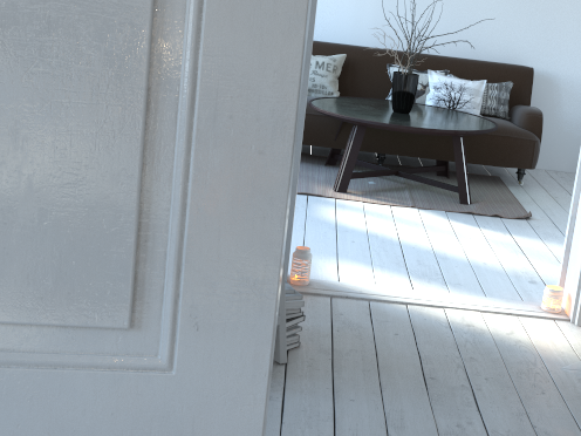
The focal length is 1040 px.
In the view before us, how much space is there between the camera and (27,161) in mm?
1254

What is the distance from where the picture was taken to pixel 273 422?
10.8 ft

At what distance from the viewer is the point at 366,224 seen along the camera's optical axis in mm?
5968

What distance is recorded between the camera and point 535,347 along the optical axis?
421cm

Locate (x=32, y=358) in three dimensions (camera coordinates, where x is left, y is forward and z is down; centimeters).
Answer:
(32, 132, 17)

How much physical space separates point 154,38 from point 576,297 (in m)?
3.64

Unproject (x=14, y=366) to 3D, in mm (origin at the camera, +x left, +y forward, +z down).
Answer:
(342, 1320, 185)

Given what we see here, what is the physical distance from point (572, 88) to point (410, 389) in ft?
17.2

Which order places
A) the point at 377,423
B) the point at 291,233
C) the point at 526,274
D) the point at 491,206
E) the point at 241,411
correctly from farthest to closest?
1. the point at 491,206
2. the point at 526,274
3. the point at 291,233
4. the point at 377,423
5. the point at 241,411

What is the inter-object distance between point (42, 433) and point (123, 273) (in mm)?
234

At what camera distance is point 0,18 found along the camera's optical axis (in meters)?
1.21

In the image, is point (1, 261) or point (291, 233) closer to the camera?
point (1, 261)

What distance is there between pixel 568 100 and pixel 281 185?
742 centimetres

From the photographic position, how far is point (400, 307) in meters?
4.54

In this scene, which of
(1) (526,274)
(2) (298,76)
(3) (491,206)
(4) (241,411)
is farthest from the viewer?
(3) (491,206)

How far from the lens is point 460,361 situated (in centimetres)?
397

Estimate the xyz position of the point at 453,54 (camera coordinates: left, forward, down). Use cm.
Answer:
(-131, 825, -131)

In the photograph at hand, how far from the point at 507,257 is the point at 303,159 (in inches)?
95.2

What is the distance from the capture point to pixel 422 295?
4691 mm

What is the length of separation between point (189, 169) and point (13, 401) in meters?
0.37

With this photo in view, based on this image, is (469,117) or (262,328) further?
(469,117)

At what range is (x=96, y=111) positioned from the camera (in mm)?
1249

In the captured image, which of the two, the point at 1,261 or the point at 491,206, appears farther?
the point at 491,206
